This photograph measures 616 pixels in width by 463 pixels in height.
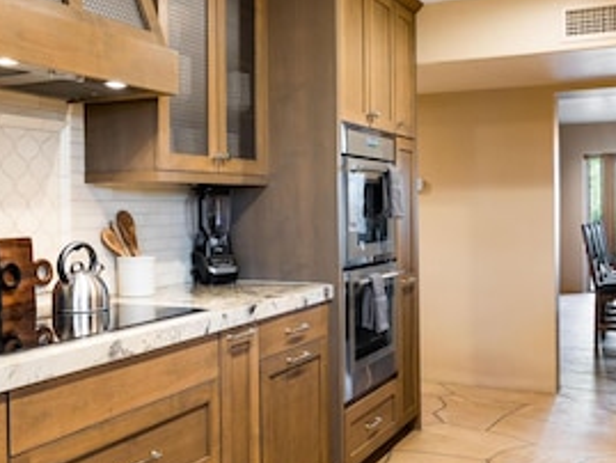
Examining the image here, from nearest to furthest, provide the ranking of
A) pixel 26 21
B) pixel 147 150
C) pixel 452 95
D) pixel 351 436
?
pixel 26 21
pixel 147 150
pixel 351 436
pixel 452 95

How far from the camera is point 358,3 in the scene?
3.46 meters

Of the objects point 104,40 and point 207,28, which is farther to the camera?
point 207,28

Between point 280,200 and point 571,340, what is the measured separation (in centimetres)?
472

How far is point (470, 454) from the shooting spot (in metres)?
3.84

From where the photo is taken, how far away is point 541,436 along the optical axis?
414cm

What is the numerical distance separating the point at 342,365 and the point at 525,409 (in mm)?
1880

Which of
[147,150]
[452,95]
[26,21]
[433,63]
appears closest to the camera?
[26,21]

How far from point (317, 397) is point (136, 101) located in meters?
1.38

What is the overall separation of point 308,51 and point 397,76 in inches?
30.8

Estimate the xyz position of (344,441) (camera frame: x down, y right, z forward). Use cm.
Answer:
(89, 15, 330)

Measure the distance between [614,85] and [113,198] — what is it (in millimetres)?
3515

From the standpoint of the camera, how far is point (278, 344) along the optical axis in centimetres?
282

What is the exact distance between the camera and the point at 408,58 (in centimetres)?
408

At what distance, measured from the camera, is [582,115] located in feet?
30.7

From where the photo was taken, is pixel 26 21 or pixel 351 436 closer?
pixel 26 21

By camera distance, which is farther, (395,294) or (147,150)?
(395,294)

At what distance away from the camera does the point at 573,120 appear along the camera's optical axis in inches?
393

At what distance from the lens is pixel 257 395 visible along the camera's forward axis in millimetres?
2677

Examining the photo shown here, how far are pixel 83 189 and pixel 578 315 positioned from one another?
7.30m

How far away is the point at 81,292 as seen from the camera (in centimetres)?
241

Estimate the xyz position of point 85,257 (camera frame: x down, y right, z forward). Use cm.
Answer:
(10, -82, 281)

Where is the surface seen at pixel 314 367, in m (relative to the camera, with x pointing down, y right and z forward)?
(0.55, 0.02, 3.13)
